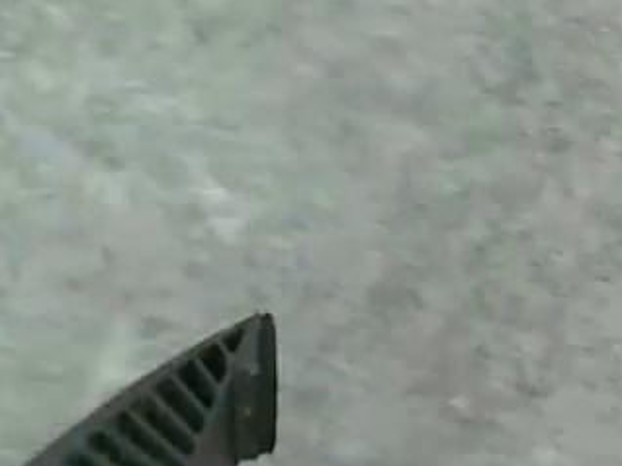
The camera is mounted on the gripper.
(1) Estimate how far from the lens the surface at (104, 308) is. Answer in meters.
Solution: ~0.260 meters.
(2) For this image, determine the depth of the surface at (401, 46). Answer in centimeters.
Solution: ~28.0 centimeters.
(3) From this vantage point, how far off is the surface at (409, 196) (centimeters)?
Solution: ~27.6 centimeters.
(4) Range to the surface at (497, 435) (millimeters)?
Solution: ~271 millimeters.
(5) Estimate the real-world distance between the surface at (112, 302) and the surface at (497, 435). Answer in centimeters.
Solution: ~12.3 centimeters.
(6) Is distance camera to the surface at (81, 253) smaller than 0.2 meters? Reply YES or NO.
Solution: NO.
